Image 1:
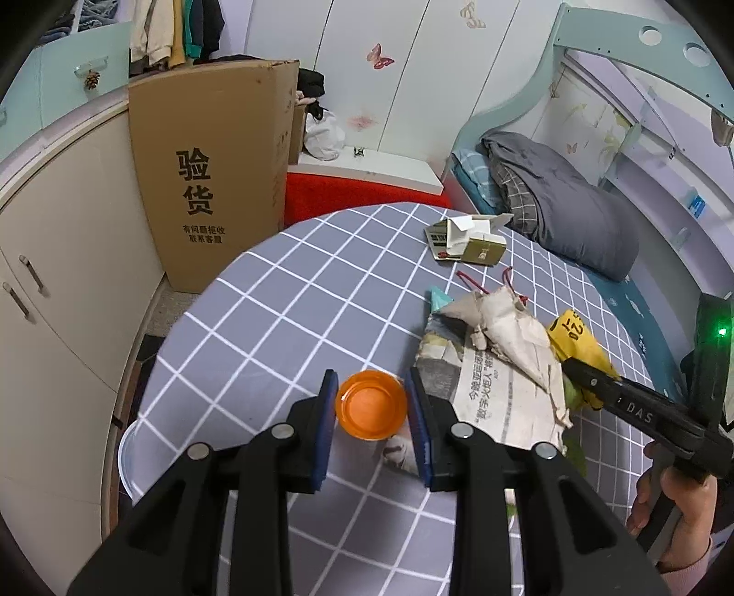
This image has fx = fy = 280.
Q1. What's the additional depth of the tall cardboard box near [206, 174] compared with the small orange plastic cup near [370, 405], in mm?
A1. 507 mm

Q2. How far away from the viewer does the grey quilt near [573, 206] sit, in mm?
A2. 850 mm

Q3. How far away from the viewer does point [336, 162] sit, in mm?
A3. 1083 mm

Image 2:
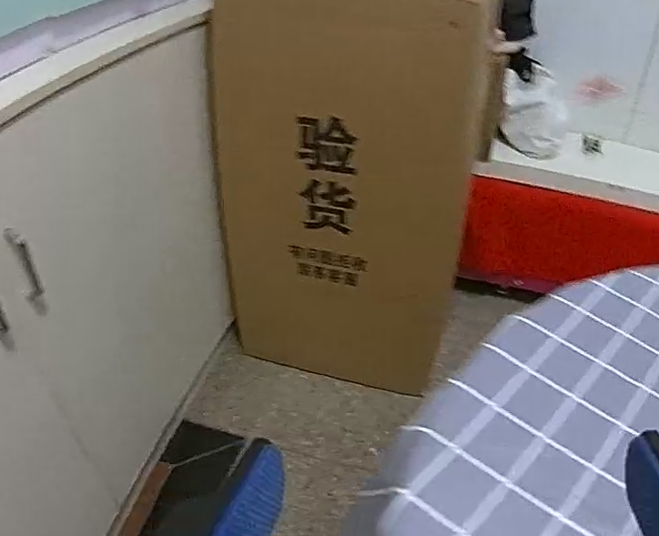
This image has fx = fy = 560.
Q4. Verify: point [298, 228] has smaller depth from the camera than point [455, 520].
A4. no

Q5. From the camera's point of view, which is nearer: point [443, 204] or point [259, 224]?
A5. point [443, 204]

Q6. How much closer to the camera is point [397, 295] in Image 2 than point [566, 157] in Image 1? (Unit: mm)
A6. 191 mm

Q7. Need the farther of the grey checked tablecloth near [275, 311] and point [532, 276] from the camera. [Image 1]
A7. point [532, 276]

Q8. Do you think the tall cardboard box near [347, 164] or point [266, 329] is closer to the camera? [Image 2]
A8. the tall cardboard box near [347, 164]

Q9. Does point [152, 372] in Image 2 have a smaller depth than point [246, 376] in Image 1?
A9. no

